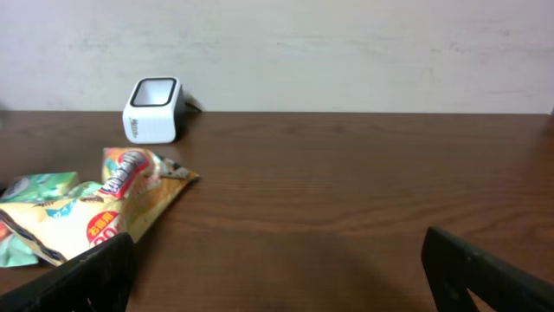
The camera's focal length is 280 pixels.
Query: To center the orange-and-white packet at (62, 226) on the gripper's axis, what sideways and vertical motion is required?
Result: Move 173 millimeters to the left and 76 millimeters down.
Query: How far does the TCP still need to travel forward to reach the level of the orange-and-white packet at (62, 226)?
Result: 108 millimeters or so.
